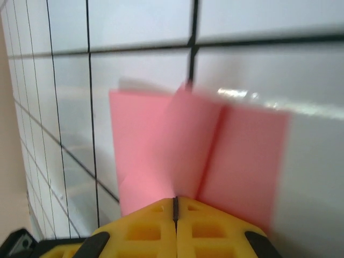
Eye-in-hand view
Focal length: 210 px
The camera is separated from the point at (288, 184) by 6.0 centimetres.
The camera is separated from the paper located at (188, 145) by 8.5 centimetres.
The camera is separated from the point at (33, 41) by 27.8 centimetres.
